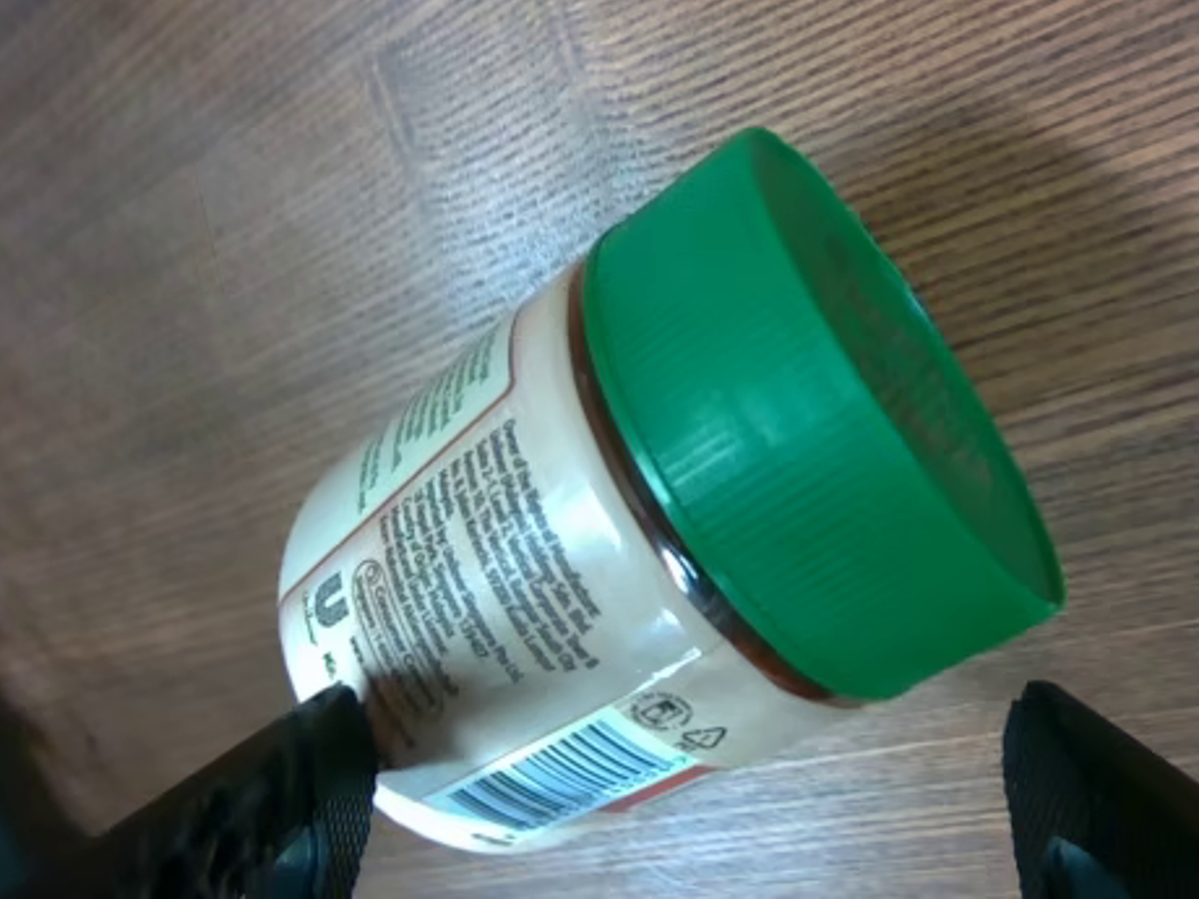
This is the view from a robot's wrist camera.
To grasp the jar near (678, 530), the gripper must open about 5.5 centimeters.
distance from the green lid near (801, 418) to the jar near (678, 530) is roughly 1.6 centimeters
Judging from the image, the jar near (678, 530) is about 7.9 centimeters long.
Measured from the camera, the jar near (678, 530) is 7.7 centimeters away.
